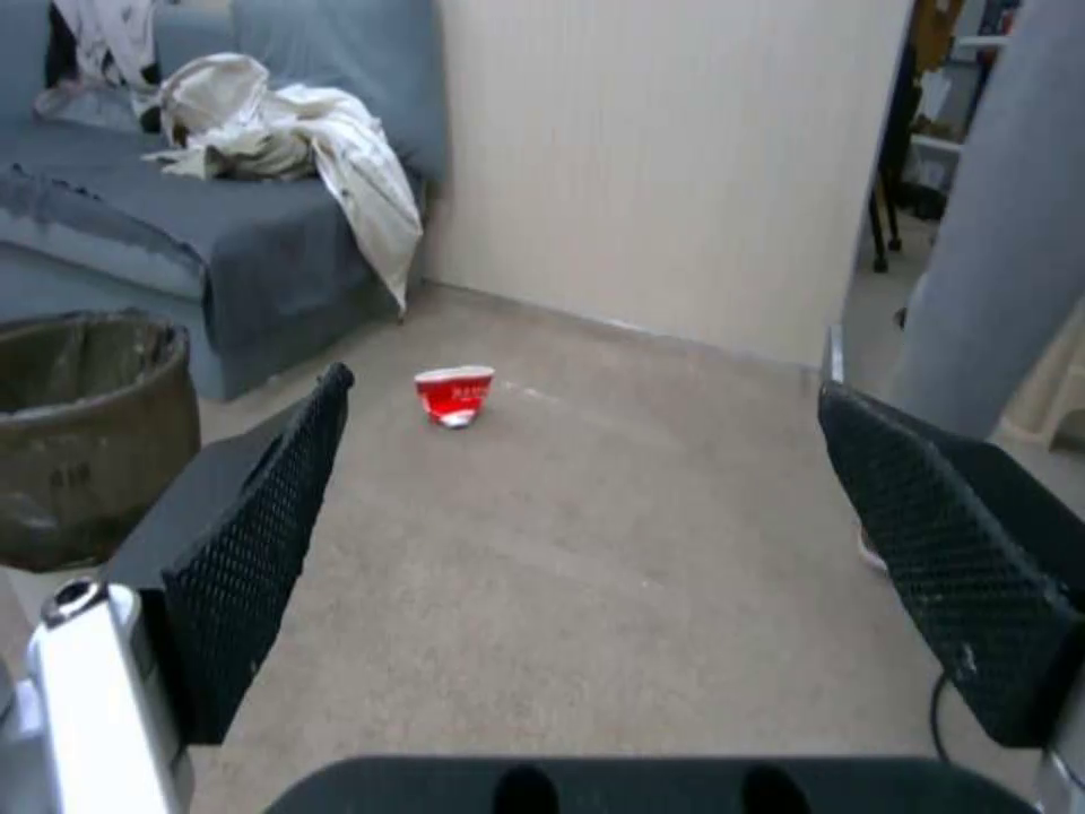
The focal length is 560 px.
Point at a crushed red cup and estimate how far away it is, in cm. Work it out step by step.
Position in the image: (453, 393)
Endpoints: (423, 401), (487, 393)
Size in the image = sqrt((487 - 423)**2 + (401 - 393)**2) = 64 px
Physical size ~ 13.0 cm
Depth = focal length * physical size / size in the image = 560 * 13.0 / 64 = 113.8 cm
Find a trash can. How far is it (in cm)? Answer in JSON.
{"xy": [100, 416], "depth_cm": 60.6}
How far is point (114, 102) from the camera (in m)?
1.717
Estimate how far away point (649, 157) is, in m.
1.448
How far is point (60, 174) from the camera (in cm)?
115.6
